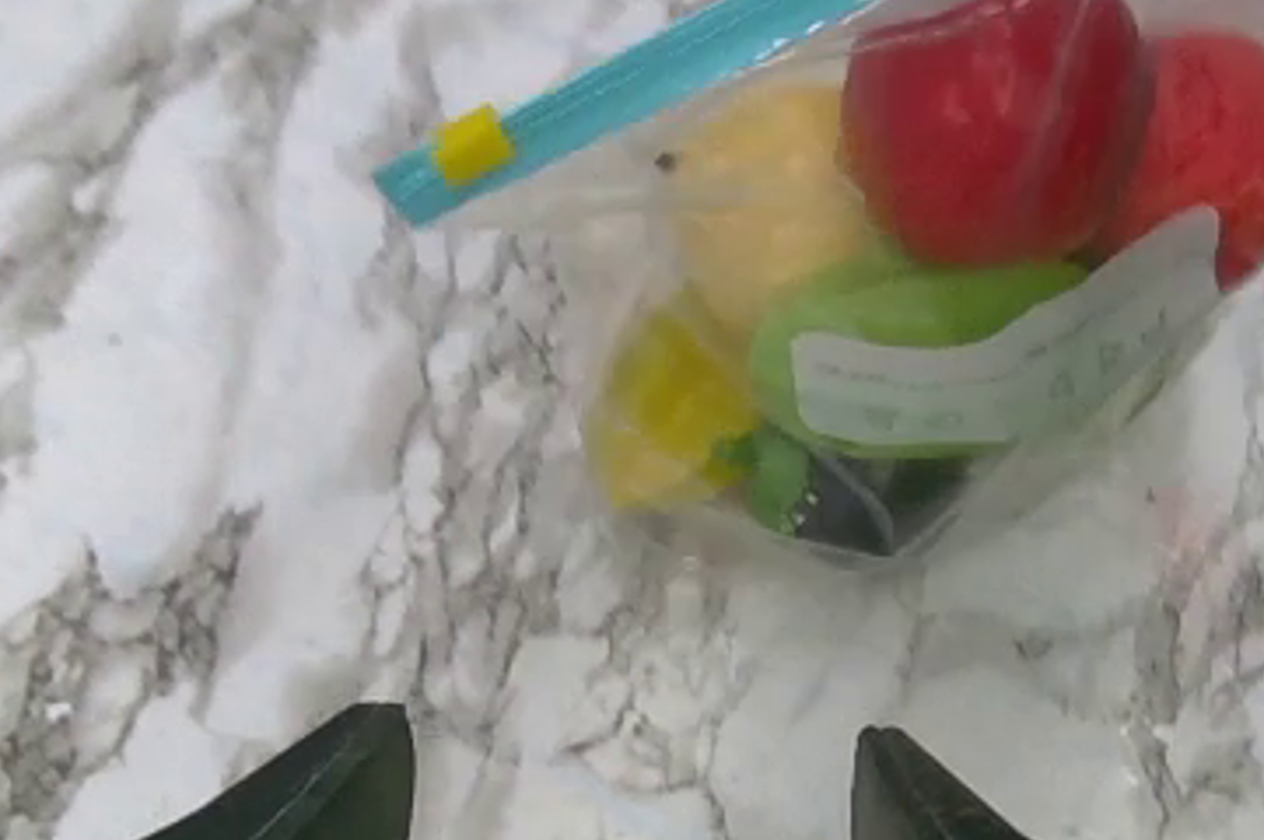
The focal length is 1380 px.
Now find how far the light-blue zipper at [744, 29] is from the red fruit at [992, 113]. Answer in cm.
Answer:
7.4 centimeters or so.
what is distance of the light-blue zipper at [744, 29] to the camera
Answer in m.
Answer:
0.248 meters or so.
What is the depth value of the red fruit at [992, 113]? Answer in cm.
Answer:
Depth: 29.6 centimeters.
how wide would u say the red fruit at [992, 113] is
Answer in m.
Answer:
Just about 0.069 meters.
